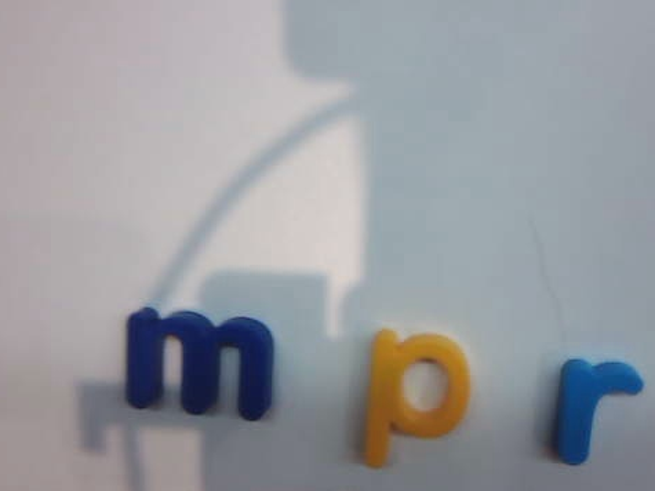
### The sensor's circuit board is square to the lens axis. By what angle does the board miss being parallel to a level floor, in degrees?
13 degrees.

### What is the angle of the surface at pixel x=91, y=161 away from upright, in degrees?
90 degrees.

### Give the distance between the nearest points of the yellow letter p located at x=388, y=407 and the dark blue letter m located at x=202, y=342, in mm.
22 mm.

